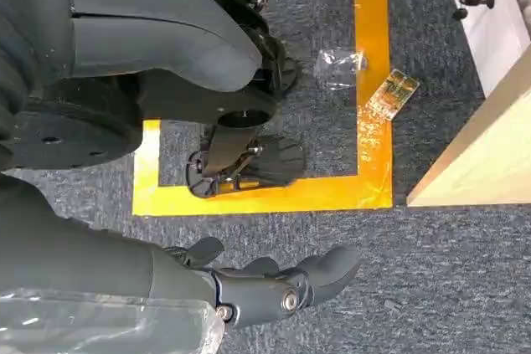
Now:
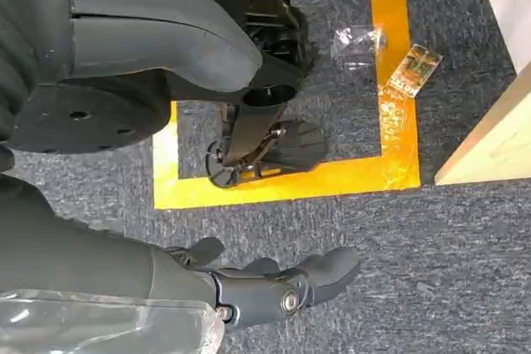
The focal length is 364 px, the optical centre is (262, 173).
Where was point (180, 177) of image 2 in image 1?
[160, 184]
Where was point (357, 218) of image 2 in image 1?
[330, 235]
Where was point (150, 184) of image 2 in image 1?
[129, 190]
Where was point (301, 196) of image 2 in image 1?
[277, 210]
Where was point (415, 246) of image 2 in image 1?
[385, 265]
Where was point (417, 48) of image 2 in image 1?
[396, 73]
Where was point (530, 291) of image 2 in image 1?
[490, 313]
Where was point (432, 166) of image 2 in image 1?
[405, 187]
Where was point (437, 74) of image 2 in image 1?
[414, 99]
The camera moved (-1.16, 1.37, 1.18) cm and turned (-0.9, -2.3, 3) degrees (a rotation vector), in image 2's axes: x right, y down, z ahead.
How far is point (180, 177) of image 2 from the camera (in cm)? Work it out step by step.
In image 1: (160, 184)
Lens distortion: small
Without the rotation = (160, 184) rotated by (0.9, 2.3, -3) degrees = (176, 183)
Parallax in y = 183 − 177 = 6 px, too small to triangulate
Depth ≈ 74.6 cm
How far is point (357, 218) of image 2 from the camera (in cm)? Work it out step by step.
In image 1: (330, 235)
Lens distortion: small
Without the rotation = (330, 235) rotated by (0.9, 2.3, -3) degrees = (348, 226)
Parallax in x = 348 − 357 = -9 px, too small to triangulate
Depth ≈ 61.9 cm
